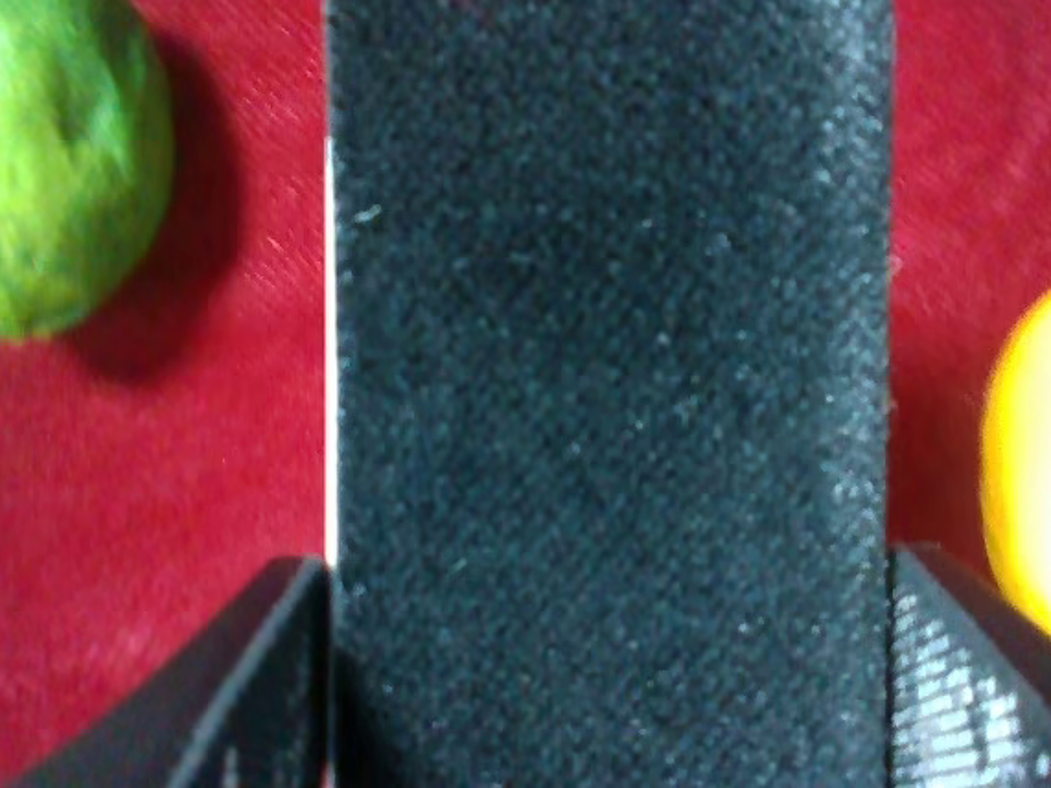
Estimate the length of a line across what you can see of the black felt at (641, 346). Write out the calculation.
Real size ≈ 4.8 cm
Edges: (337, 346), (884, 346)
Apparent size = 884 − 337 = 547 px
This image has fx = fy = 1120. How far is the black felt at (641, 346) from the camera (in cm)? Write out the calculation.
Depth = focal length × real size ÷ apparent size = 1120 × 4.8 ÷ 547 = 9.8 cm
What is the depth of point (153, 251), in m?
0.269
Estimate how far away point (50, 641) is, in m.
0.283
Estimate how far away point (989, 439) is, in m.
0.210
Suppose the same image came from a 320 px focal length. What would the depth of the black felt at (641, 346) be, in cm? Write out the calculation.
Depth = focal length × real size ÷ apparent size = 320 × 4.8 ÷ 547 = 2.8 cm
